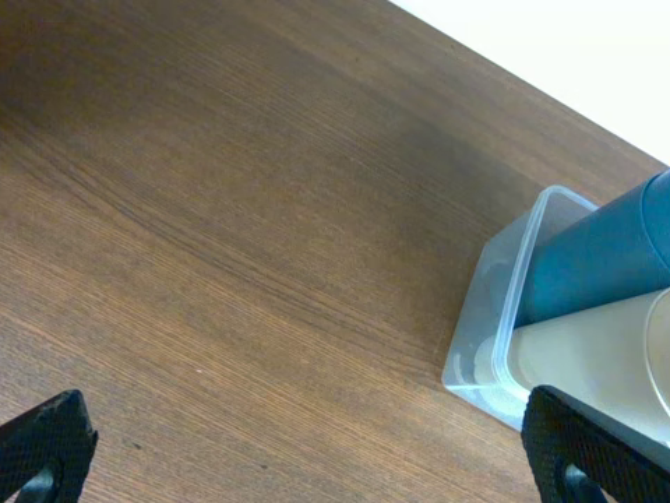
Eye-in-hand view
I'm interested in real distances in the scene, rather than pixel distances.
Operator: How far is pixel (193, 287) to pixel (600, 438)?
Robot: 32.7 centimetres
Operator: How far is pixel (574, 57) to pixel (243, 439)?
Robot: 55.6 centimetres
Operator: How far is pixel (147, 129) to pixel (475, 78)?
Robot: 39.1 centimetres
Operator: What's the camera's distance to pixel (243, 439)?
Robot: 33.0 centimetres
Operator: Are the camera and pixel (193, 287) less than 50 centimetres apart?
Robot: yes
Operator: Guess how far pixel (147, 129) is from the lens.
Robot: 39.9 centimetres
